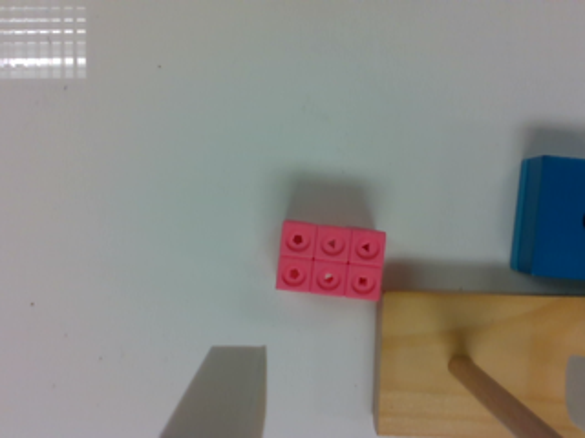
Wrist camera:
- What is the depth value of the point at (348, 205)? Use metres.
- 0.349 m
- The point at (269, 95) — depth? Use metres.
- 0.346 m
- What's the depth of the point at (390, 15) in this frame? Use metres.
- 0.346 m
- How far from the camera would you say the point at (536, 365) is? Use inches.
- 13.0 in
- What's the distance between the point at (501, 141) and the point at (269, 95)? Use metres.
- 0.146 m
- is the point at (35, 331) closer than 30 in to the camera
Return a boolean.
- true
